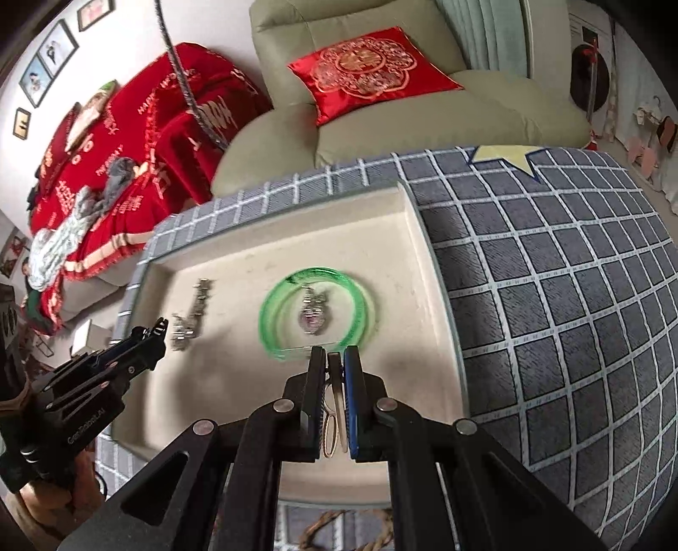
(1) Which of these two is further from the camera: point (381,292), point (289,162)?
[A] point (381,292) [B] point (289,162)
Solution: B
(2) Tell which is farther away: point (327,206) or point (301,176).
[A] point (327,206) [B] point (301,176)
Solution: B
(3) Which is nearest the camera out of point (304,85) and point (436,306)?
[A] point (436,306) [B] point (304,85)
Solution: A
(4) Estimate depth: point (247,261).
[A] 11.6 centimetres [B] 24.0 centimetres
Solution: B
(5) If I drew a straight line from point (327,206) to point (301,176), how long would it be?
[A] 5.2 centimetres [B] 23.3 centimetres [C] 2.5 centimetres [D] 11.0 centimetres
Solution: D
